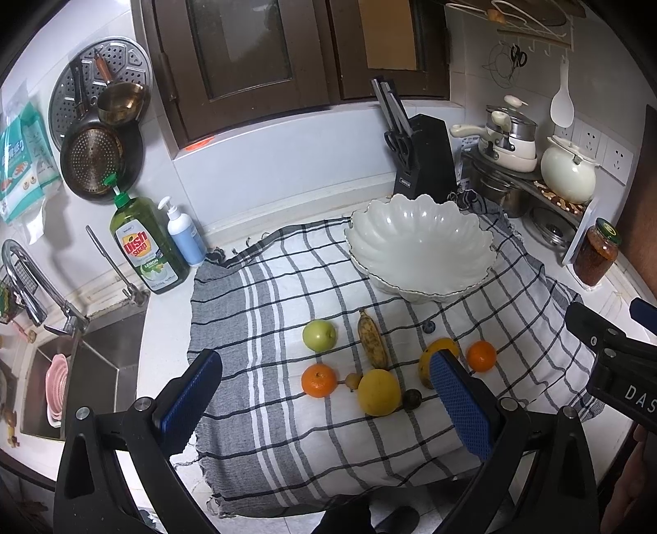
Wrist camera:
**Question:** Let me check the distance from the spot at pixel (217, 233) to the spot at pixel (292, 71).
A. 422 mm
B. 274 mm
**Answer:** A. 422 mm

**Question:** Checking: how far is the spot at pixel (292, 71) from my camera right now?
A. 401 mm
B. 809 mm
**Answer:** A. 401 mm

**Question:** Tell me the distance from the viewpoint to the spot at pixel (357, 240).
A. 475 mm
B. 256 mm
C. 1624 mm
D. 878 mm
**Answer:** A. 475 mm

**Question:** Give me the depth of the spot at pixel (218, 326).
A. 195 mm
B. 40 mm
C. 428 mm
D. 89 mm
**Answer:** C. 428 mm

